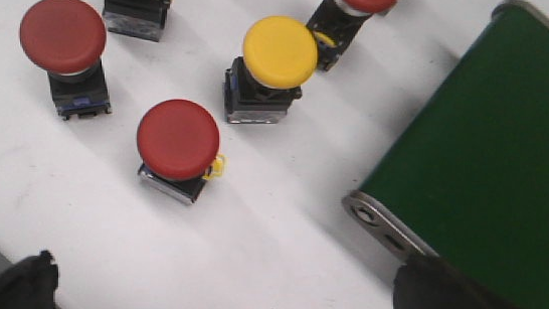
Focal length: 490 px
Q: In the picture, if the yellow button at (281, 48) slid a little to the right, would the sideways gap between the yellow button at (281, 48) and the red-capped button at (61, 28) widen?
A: yes
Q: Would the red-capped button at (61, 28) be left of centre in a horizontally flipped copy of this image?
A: no
